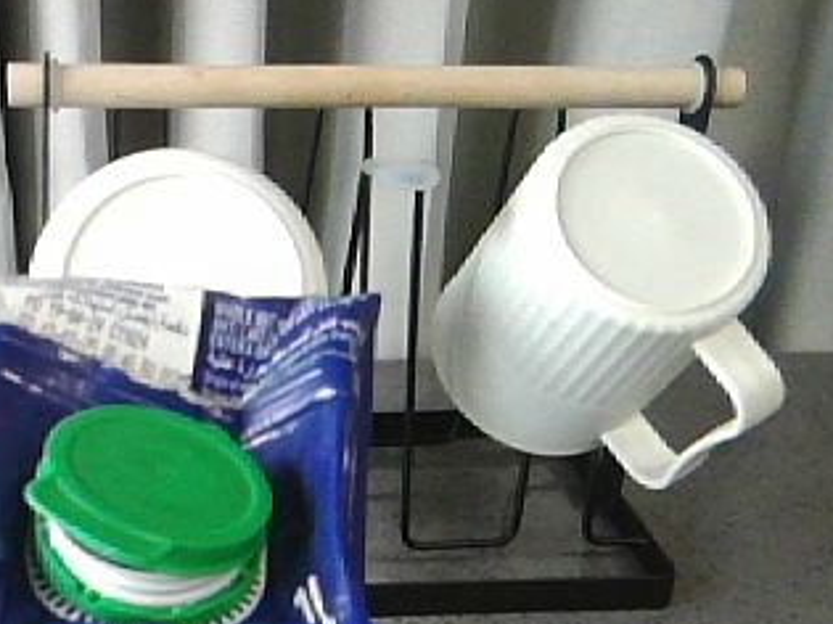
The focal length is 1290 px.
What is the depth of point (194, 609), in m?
0.161
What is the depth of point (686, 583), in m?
0.489
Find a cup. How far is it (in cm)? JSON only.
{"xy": [614, 271], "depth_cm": 38.4}
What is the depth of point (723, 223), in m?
0.393
